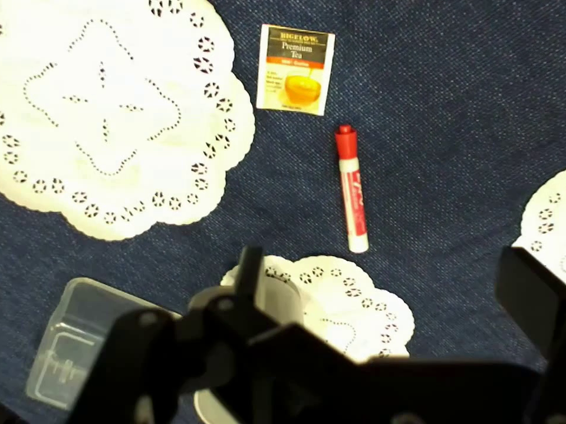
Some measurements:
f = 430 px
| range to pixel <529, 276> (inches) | 5.3 |
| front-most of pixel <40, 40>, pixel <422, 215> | pixel <40, 40> |
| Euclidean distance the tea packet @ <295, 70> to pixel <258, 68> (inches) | 1.1 |
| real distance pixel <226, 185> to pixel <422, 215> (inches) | 7.3 |
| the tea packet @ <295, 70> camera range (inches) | 13.6 |
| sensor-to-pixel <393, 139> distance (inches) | 14.6 |
